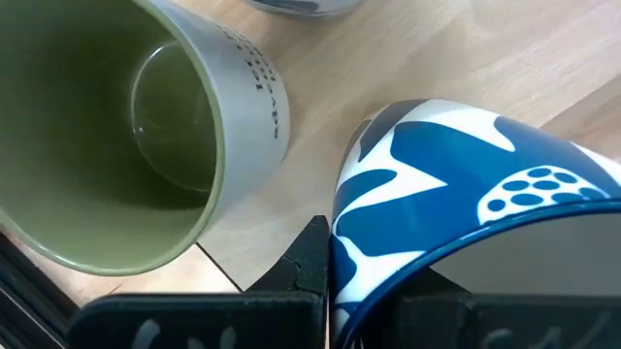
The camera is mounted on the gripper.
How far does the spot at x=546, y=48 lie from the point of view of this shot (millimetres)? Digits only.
148
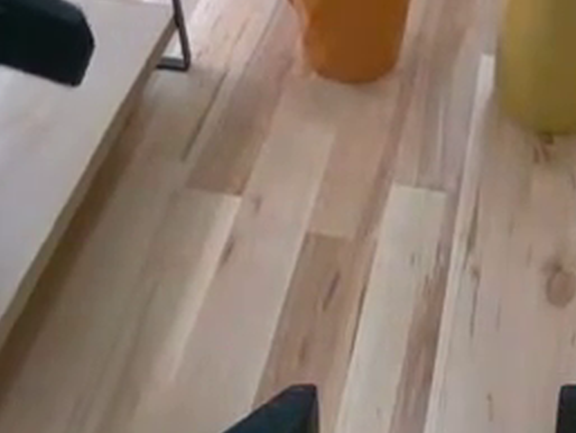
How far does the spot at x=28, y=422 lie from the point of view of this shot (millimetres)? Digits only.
369
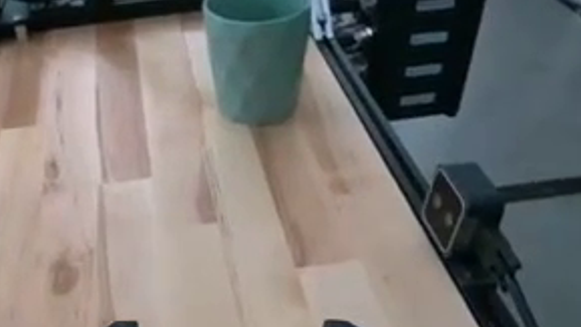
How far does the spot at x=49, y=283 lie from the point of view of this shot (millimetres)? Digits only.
417
